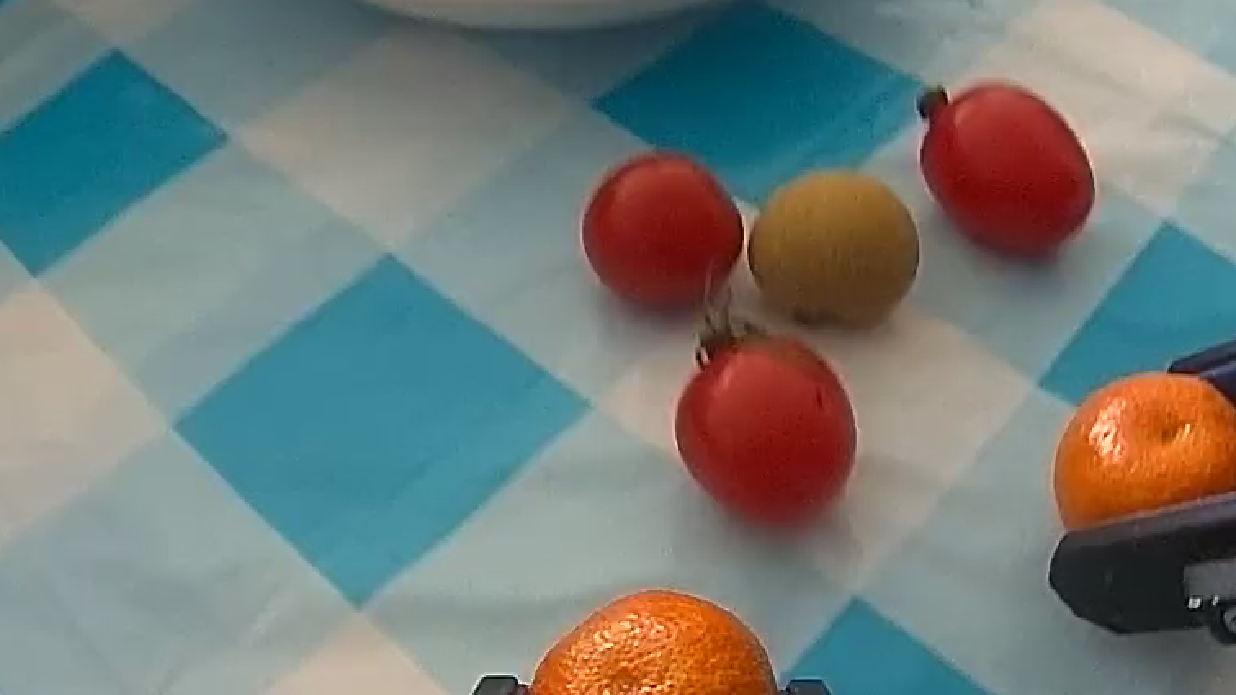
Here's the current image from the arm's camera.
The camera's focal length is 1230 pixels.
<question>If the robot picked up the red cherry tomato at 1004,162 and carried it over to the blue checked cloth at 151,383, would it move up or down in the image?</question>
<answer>Down.</answer>
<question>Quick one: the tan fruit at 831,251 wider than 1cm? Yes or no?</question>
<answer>Yes.</answer>
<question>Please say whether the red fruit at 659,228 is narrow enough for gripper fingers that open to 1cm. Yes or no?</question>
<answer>No.</answer>
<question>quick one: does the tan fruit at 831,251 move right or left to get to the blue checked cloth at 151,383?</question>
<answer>Left.</answer>
